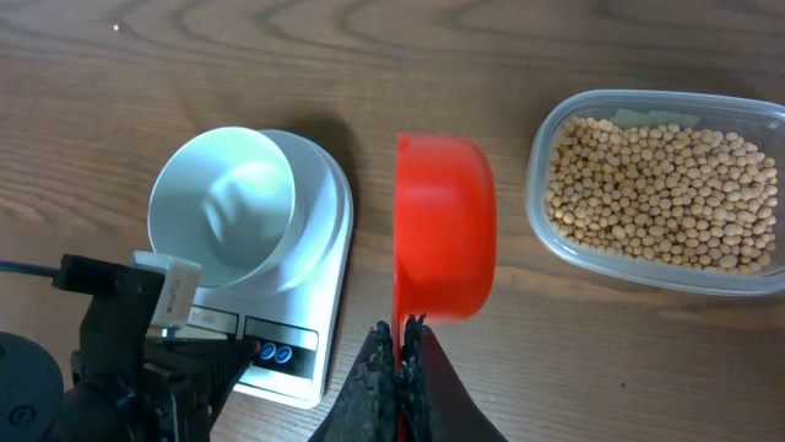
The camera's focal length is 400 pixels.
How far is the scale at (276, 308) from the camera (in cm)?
33.1
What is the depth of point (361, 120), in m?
0.372
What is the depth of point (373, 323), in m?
0.328
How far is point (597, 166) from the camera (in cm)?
26.6
